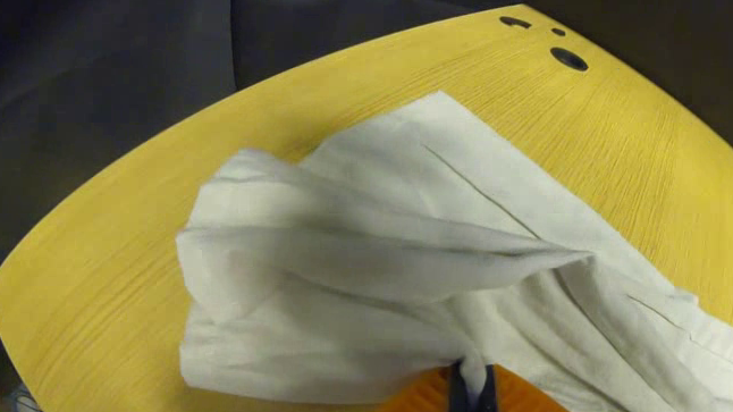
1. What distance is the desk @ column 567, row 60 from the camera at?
35.7 centimetres.
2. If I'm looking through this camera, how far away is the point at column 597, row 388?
12.2 centimetres.
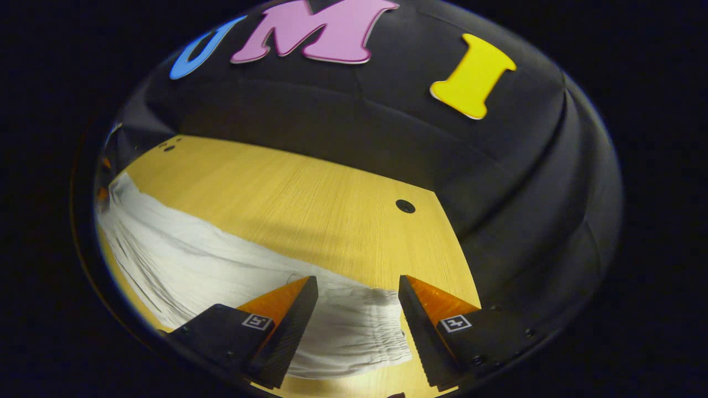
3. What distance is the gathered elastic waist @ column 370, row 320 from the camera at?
16.4 centimetres.
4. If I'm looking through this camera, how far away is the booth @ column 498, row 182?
42.1 centimetres.
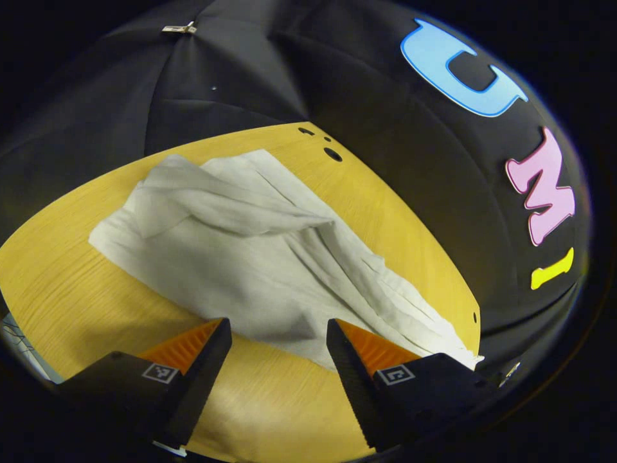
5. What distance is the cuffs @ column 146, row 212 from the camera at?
13.1 centimetres.
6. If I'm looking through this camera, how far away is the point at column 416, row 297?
30.9 centimetres.
